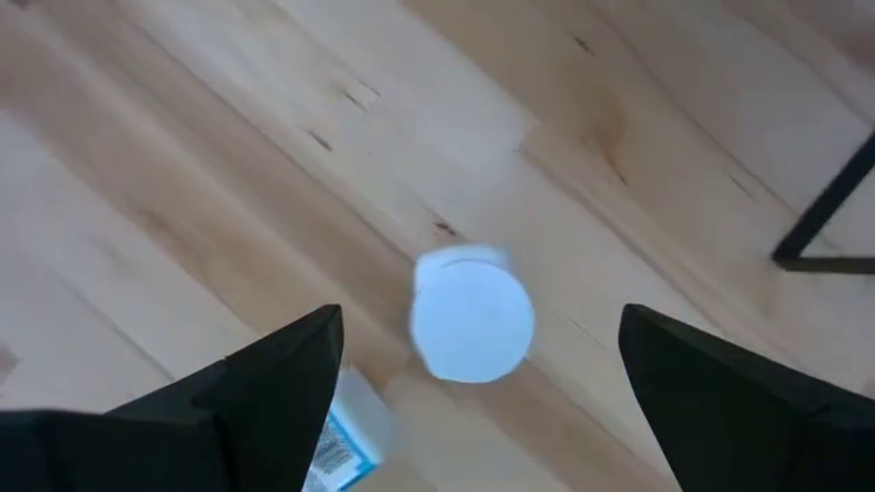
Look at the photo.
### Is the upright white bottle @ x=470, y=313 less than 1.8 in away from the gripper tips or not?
yes

